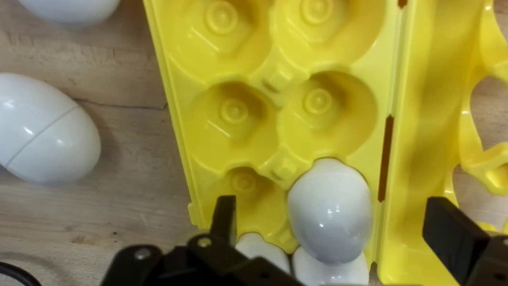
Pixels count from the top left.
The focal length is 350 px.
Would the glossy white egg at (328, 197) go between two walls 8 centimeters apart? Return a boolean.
true
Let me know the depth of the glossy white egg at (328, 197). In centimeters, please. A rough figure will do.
17 centimeters
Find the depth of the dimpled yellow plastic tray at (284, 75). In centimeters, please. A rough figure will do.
15 centimeters
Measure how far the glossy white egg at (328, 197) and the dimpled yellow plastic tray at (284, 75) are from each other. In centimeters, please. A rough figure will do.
6 centimeters
